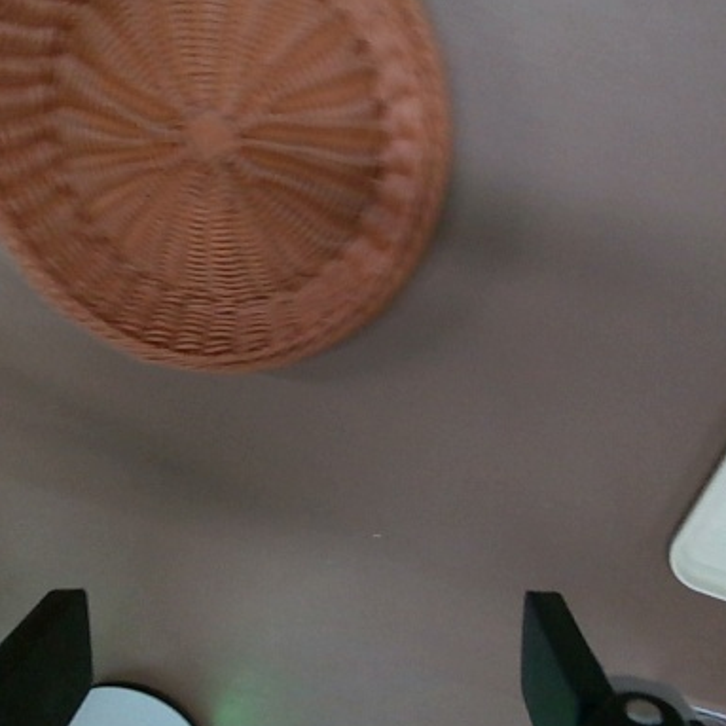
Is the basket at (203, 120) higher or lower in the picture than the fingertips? higher
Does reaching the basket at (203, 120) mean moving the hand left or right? left
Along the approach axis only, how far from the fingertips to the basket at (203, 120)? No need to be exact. 33 centimetres
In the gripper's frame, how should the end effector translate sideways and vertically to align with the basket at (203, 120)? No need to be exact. left: 9 centimetres and up: 15 centimetres
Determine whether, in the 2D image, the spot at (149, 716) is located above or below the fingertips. below
